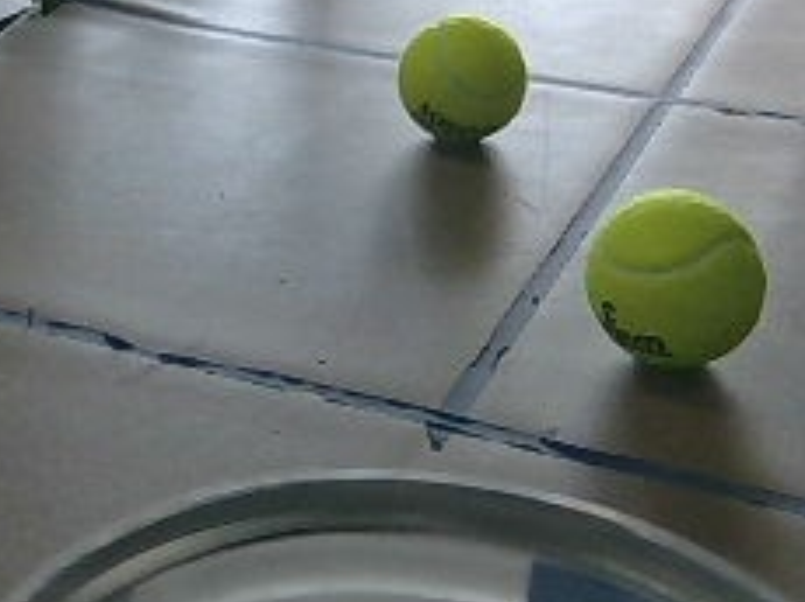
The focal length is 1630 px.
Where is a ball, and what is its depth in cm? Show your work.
Pixel: (673, 271)
Edge pixels: (612, 217), (736, 340)
Apparent size = sqrt((736 - 612)**2 + (340 - 217)**2) = 175 px
Real size ~ 6.4 cm
Depth = focal length * real size / apparent size = 1630 * 6.4 / 175 = 59.6 cm
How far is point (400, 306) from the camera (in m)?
0.679
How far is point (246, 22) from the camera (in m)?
1.073
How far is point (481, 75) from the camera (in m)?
0.833
